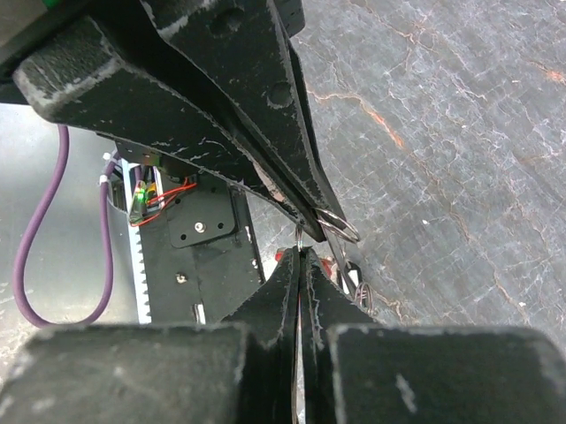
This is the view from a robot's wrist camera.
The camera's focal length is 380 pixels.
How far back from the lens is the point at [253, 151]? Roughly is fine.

Approximately 12 centimeters

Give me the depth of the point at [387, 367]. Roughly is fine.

Approximately 3 centimeters

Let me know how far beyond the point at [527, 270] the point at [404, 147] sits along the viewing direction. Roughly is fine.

Approximately 6 centimeters

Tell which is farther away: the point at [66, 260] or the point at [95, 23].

The point at [66, 260]

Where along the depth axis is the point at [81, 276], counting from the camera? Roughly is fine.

Approximately 41 centimeters

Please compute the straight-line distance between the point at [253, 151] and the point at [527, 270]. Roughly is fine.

Approximately 31 centimeters

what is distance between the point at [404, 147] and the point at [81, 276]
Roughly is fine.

Approximately 36 centimeters

